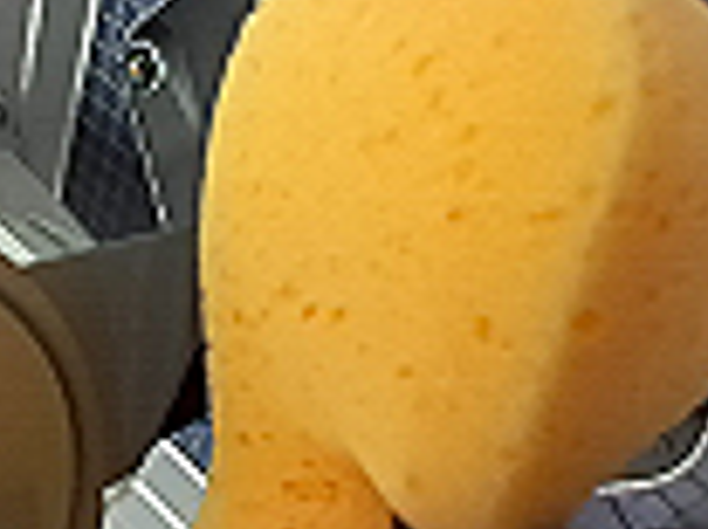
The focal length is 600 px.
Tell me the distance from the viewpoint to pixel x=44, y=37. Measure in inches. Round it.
approx. 40 in

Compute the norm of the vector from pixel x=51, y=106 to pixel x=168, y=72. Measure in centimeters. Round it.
approx. 60 cm

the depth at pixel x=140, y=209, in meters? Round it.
approx. 1.15 m

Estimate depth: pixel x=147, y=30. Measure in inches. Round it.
approx. 25 in

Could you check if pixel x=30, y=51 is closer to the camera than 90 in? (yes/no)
yes

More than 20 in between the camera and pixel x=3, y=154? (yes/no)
yes

